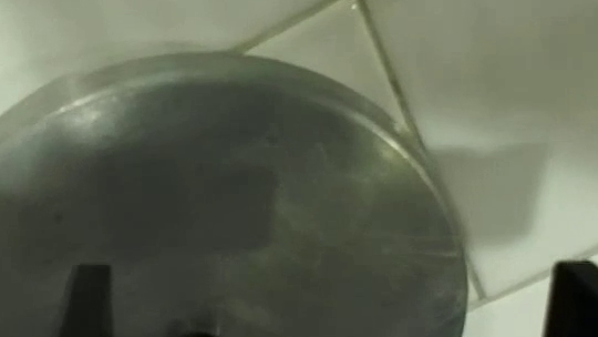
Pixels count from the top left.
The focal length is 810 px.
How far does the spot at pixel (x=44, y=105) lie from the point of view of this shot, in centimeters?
Roughly 19.0 centimeters from the viewpoint.

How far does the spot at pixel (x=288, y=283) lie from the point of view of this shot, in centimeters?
Roughly 20.9 centimeters from the viewpoint.

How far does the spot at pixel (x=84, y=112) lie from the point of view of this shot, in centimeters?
Roughly 18.5 centimeters from the viewpoint.

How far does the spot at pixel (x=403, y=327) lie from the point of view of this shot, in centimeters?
Roughly 22.3 centimeters from the viewpoint.

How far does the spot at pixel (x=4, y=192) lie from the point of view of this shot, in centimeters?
Roughly 18.8 centimeters from the viewpoint.

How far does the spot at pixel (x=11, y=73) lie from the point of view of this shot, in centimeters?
Roughly 19.8 centimeters from the viewpoint.

